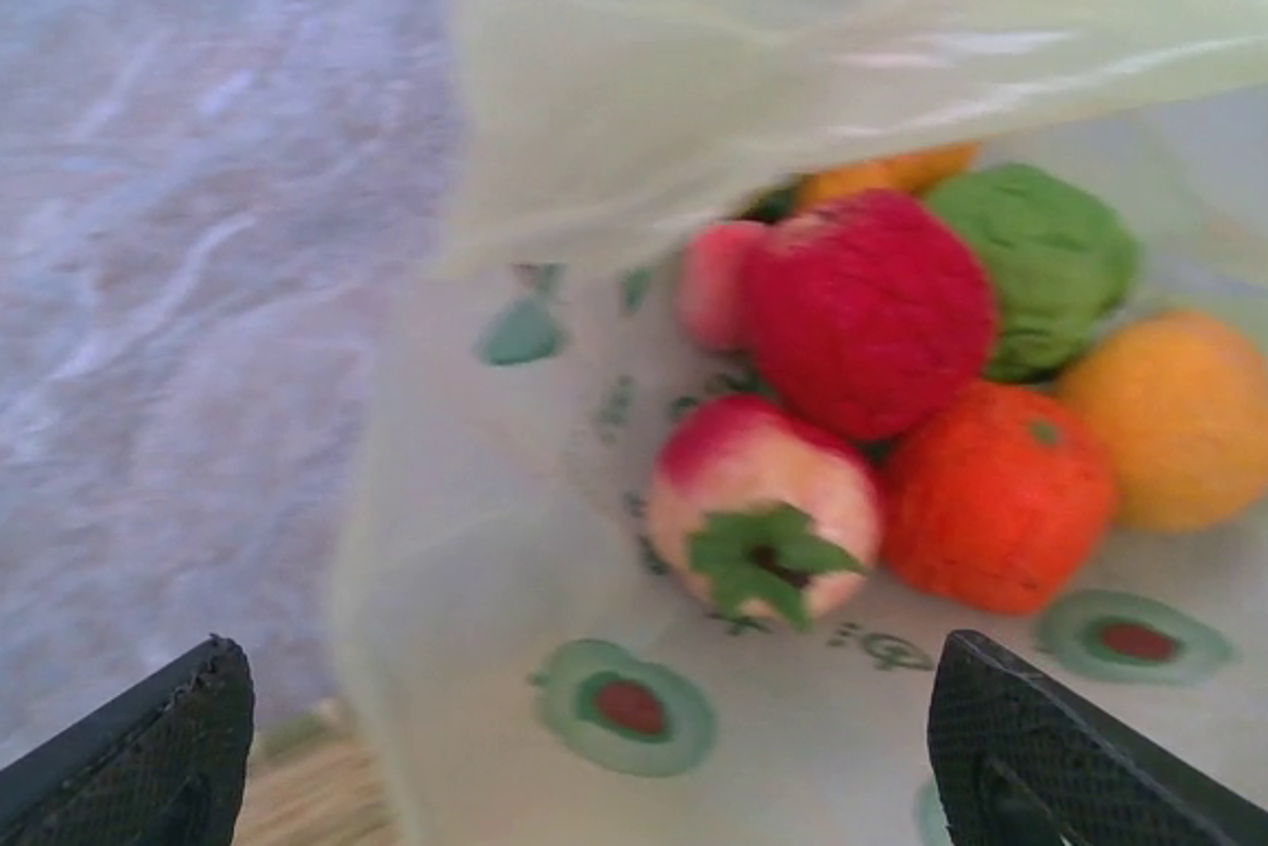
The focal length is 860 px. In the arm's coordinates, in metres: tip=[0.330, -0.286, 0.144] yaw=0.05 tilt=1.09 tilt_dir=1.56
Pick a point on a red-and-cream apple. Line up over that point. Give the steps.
Red-and-cream apple: at (764, 510)
Where the gripper would land: (532, 838)
Offset right in the picture ≈ 0.053 m
Offset up in the picture ≈ 0.068 m
Picture right, in the arm's axes = (cos(yaw), sin(yaw)) = (cos(0.05), sin(0.05)) = (0.999, 0.050)
Picture up, in the arm's axes = (-sin(yaw), cos(yaw)) = (-0.050, 0.999)
Move = offset right × picture right + offset up × picture up = 0.053 × (0.999, 0.050) + 0.068 × (-0.050, 0.999) = (0.050, 0.071) m
New position = tip + move = (0.330, -0.286) + (0.050, 0.071) = (0.380, -0.215) m
Length of the move = √(0.050² + 0.071²) = 0.087 m
Lined up before moving (within 0.02 m)? 0.087 ≥ 0.02, so no
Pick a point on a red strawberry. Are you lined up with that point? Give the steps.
Red strawberry: at (869, 307)
Where the gripper would land: (532, 838)
Offset right in the picture ≈ 0.078 m
Offset up in the picture ≈ 0.112 m
Picture right, in the arm's axes = (cos(yaw), sin(yaw)) = (cos(0.05), sin(0.05)) = (0.999, 0.050)
Picture up, in the arm's axes = (-sin(yaw), cos(yaw)) = (-0.050, 0.999)
Move = offset right × picture right + offset up × picture up = 0.078 × (0.999, 0.050) + 0.112 × (-0.050, 0.999) = (0.072, 0.116) m
New position = tip + move = (0.330, -0.286) + (0.072, 0.116) = (0.402, -0.170) m
Length of the move = √(0.072² + 0.116²) = 0.137 m
Lined up (within 0.02 m)? 0.137 ≥ 0.02, so no
